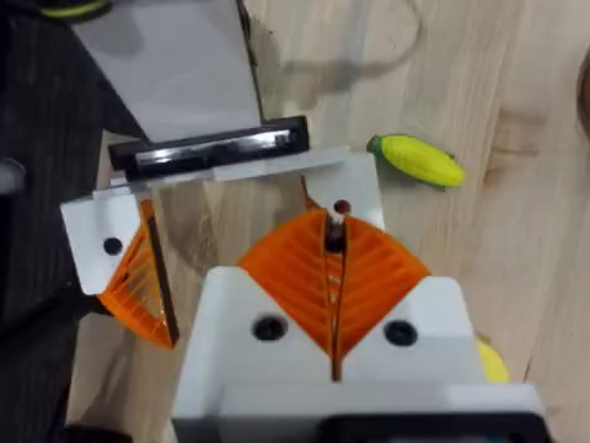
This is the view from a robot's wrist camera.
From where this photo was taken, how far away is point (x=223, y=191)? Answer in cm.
Estimated at 43.3cm.
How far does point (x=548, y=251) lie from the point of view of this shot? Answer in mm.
Approximately 429mm.
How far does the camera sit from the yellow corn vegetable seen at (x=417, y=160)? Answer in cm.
39.1cm.
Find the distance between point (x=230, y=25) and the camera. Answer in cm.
17.7cm, roughly.
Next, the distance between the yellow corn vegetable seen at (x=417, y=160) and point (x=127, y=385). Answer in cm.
I get 35.7cm.
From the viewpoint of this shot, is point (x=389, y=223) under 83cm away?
Yes.
